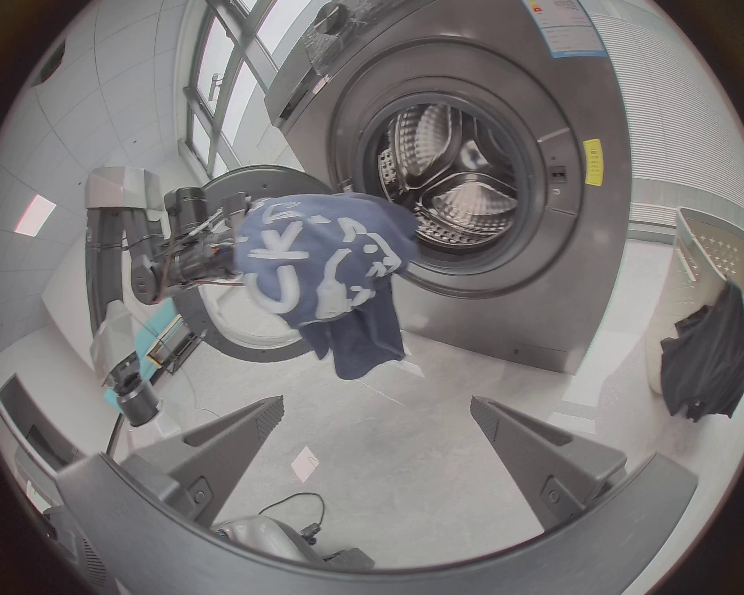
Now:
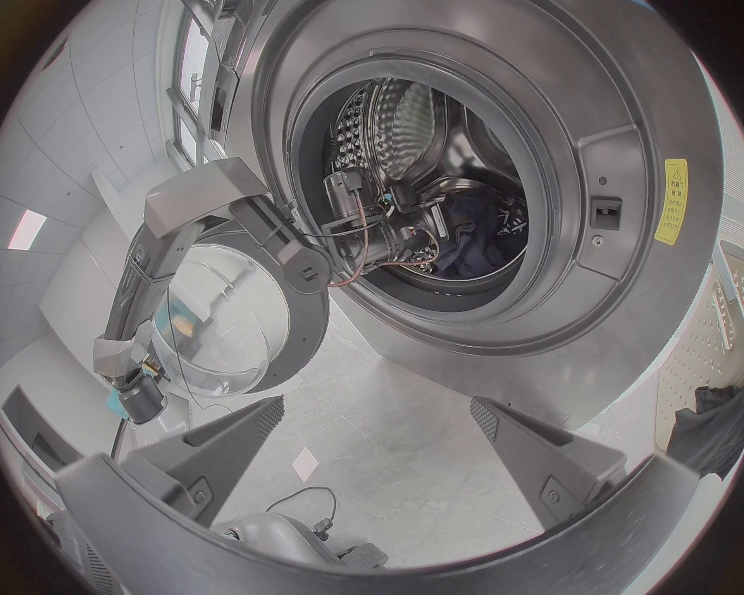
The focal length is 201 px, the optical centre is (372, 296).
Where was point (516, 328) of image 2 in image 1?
[516, 264]
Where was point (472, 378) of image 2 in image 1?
[484, 329]
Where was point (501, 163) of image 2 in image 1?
[500, 163]
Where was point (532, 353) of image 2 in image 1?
[529, 284]
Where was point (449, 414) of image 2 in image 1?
[463, 371]
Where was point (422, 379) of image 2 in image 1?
[437, 345]
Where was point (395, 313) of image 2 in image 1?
[421, 272]
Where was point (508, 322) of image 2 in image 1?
[510, 260]
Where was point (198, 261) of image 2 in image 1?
hidden
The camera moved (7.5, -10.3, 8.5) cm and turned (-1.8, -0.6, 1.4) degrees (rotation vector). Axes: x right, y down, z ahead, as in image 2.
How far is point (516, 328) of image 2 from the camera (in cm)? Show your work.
In image 1: (516, 264)
Lens distortion: too large to triangulate
Depth ≈ 19.7 cm
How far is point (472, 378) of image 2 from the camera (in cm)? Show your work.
In image 1: (484, 329)
Lens distortion: too large to triangulate
Depth ≈ 35.1 cm
